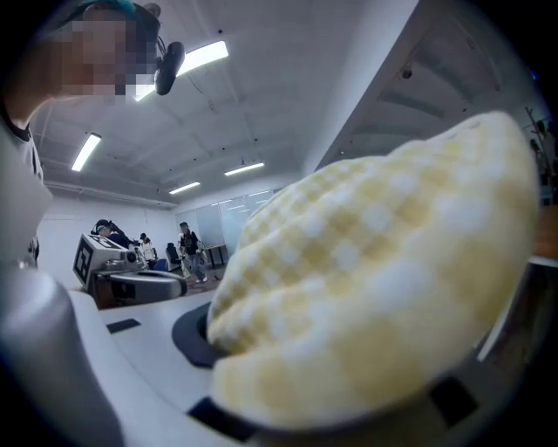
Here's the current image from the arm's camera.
Operator: Is the surface at (200,172) less than 8 m out from the lens? True or false?
Robot: true
Operator: how about the surface at (171,174), is it farther than 3 m from the camera
True or false?
Robot: true
Operator: What is the distance between the camera and the surface at (207,147)? Roughly is fine.
Robot: approx. 3.2 m
Operator: Depth estimate for the surface at (155,188), please. Roughly is fine.
Robot: approx. 3.7 m
